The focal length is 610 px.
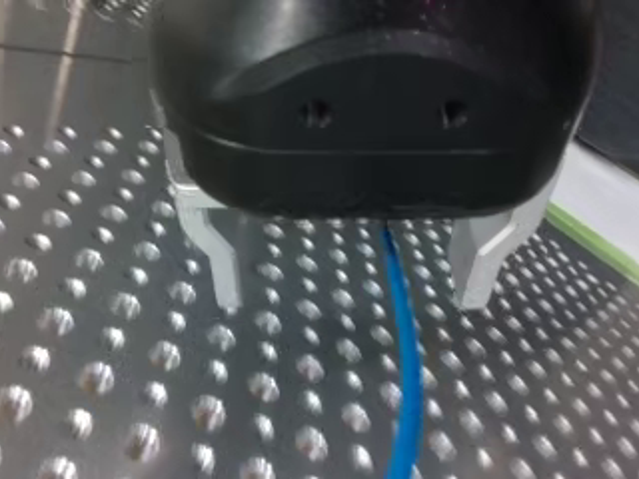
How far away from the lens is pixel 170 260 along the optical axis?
19.4 cm

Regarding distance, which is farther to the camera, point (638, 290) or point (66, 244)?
point (638, 290)

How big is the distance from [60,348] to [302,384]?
6.6 centimetres

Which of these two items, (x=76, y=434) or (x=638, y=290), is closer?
(x=76, y=434)

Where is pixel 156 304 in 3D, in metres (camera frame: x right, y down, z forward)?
(-0.047, 0.019, 0.174)

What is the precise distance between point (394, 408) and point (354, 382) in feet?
0.047

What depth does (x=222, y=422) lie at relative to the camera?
0.150m

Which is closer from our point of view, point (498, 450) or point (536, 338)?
point (498, 450)

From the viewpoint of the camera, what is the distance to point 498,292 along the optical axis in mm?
286

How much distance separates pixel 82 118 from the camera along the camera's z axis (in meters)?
0.244

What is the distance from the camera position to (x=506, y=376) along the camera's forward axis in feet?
0.752

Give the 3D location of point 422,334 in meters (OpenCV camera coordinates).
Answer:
(0.038, 0.035, 0.226)

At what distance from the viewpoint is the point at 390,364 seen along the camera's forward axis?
201mm

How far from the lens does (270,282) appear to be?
209 mm

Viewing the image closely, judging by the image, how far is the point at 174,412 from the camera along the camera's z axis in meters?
0.146

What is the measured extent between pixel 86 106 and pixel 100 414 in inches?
6.26
